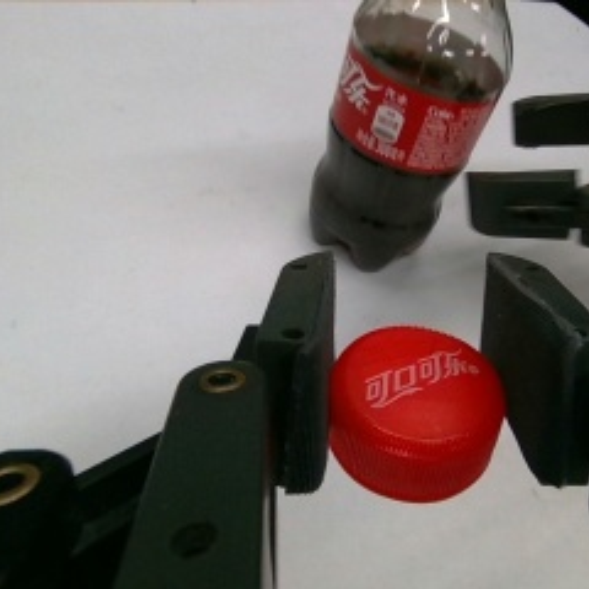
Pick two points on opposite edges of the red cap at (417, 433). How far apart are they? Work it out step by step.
True size ≈ 3.1 cm
Endpoints: (417, 327), (417, 501)
Size in pixels = 501 - 327 = 174 px
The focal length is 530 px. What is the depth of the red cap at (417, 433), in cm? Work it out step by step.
Distance from the camera = focal length × true size / size in pixels = 530 × 3.1 / 174 = 9.4 cm
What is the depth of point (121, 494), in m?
0.069
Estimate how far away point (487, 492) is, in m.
0.207
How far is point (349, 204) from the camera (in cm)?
22.9
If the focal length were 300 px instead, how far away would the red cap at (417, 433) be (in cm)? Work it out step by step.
Distance from the camera = focal length × true size / size in pixels = 300 × 3.1 / 174 = 5.3 cm
